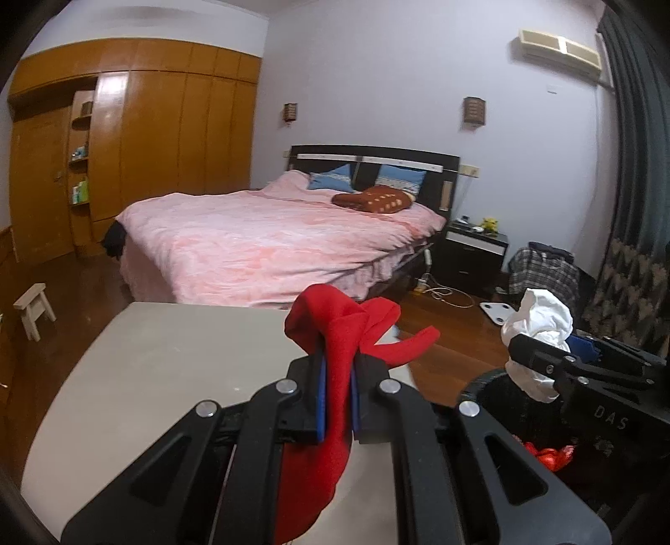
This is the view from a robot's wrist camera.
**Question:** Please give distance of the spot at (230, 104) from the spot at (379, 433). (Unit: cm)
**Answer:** 387.3 cm

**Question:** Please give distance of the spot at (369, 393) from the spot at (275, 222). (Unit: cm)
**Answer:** 112.3 cm

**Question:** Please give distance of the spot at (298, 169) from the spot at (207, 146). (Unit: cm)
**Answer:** 132.1 cm

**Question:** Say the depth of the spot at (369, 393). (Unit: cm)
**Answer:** 8.2 cm

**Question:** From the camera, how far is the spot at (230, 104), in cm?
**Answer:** 274.0 cm

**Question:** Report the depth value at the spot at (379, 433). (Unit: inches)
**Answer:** 2.7 in

